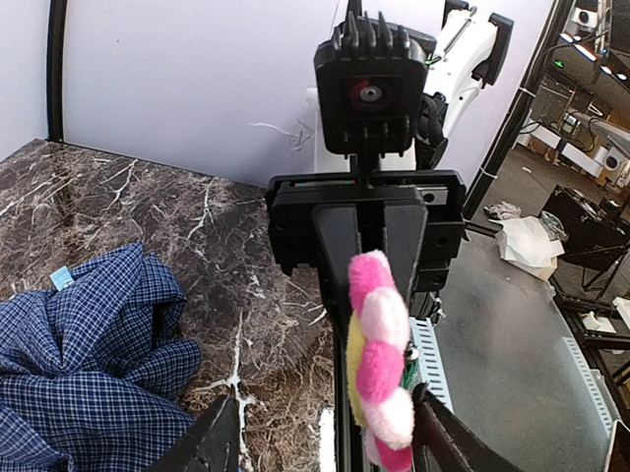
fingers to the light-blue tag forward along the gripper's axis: 153 mm.
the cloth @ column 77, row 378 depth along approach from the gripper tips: 67 mm.
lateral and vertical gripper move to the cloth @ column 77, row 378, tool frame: 171 mm to the left, then 85 mm down.
